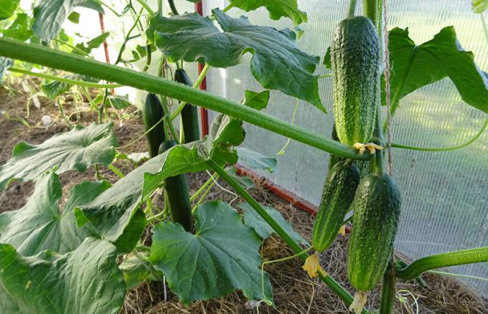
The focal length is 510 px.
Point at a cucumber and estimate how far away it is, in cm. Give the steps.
Location: (356, 79)
Edges: (353, 144), (356, 16)
Size in the image = sqrt((356 - 353)^2 + (144 - 16)^2) = 128 px
True size: about 11.5 cm
Distance from the camera = focal length * true size / size in the image = 510 * 11.5 / 128 = 45.8 cm
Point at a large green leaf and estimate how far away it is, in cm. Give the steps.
Location: (237, 42)
Edges: (151, 21), (316, 77)
Size in the image = sqrt((316 - 151)^2 + (77 - 21)^2) = 174 px
True size: about 19.7 cm
Distance from the camera = focal length * true size / size in the image = 510 * 19.7 / 174 = 57.7 cm
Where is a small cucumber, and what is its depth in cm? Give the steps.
Location: (373, 229)
Edges: (363, 289), (382, 173)
Size in the image = sqrt((382 - 363)^2 + (289 - 173)^2) = 118 px
True size: about 10.6 cm
Distance from the camera = focal length * true size / size in the image = 510 * 10.6 / 118 = 45.8 cm
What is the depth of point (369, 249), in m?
0.46
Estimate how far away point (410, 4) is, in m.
0.74
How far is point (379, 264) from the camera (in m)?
0.47
